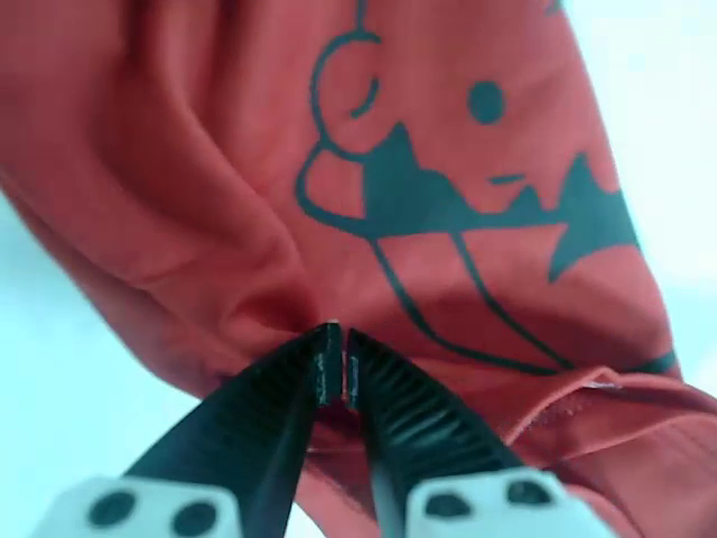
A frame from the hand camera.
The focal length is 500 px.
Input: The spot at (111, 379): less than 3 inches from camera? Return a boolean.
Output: False
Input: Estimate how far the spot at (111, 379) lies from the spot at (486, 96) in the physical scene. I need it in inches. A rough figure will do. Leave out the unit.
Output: 5
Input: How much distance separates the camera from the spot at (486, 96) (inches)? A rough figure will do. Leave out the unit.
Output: 5
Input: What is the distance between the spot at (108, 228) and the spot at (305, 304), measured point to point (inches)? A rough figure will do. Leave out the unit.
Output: 2
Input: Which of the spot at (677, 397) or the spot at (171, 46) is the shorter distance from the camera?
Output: spot at (171, 46)
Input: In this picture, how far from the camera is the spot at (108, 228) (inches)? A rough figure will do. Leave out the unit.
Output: 5
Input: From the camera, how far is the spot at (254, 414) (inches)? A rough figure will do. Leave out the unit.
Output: 4
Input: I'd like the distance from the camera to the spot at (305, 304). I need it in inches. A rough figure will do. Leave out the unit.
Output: 5
